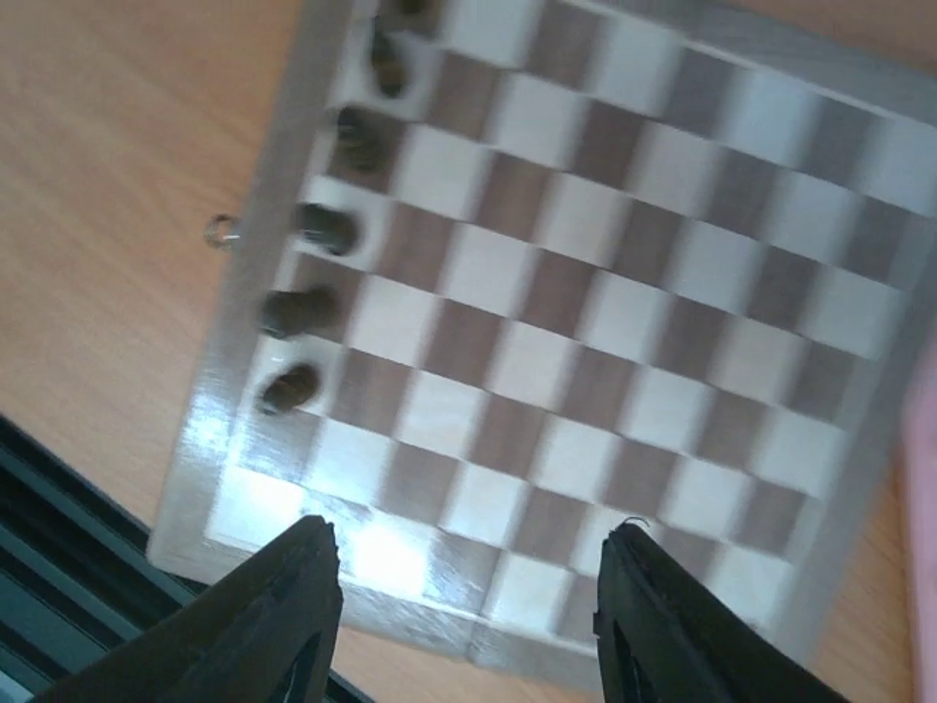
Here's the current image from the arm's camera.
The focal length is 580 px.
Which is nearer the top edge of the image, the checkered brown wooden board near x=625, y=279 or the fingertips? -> the checkered brown wooden board near x=625, y=279
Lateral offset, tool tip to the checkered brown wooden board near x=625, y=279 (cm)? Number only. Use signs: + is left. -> -5.9
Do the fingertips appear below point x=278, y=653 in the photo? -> no
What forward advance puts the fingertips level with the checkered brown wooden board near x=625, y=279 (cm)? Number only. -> 15.0
